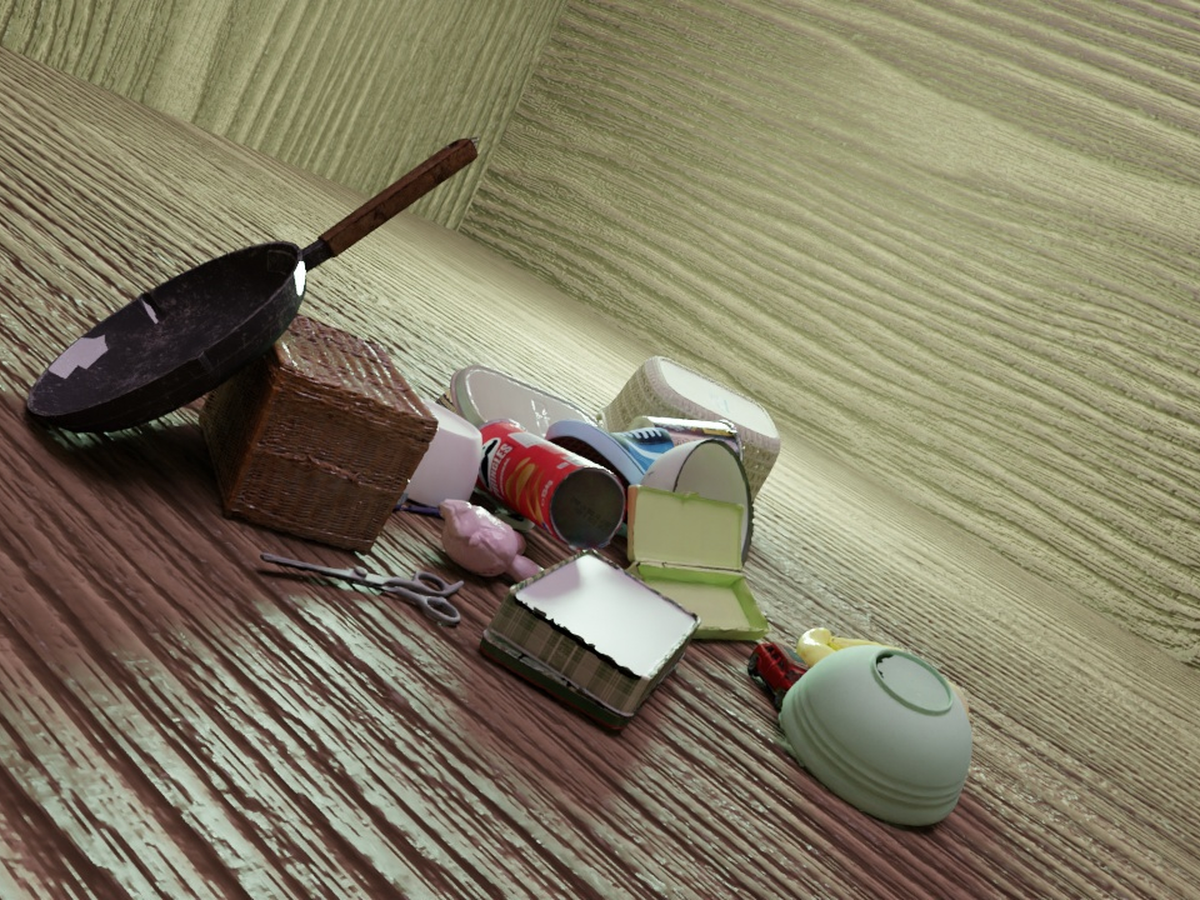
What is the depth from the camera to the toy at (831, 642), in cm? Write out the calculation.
Edge pixels: (796, 641), (965, 692)
Real size parallel to the image plane: about 15.4 cm
Size in pixels = sqrt((965 - 796)^2 + (692 - 641)^2) = 177 px
Focal length: about 1150 px
Depth = focal length * real size / size in pixels = 1150 * 15.4 / 177 = 100.1 cm
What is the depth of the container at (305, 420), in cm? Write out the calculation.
Edge pixels: (359, 337), (254, 525)
Real size parallel to the image plane: about 15.6 cm
Size in pixels = sqrt((359 - 254)^2 + (525 - 337)^2) = 215 px
Depth = focal length * real size / size in pixels = 1150 * 15.6 / 215 = 83.4 cm
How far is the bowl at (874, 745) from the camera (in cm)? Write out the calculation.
Edge pixels: (780, 727), (972, 728)
Real size parallel to the image plane: about 14.5 cm
Size in pixels = sqrt((972 - 780)^2 + (728 - 727)^2) = 192 px
Depth = focal length * real size / size in pixels = 1150 * 14.5 / 192 = 86.8 cm
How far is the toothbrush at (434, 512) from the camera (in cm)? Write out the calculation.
Edge pixels: (398, 502), (533, 525)
Real size parallel to the image plane: about 11.7 cm
Size in pixels = sqrt((533 - 398)^2 + (525 - 502)^2) = 137 px
Depth = focal length * real size / size in pixels = 1150 * 11.7 / 137 = 98.2 cm
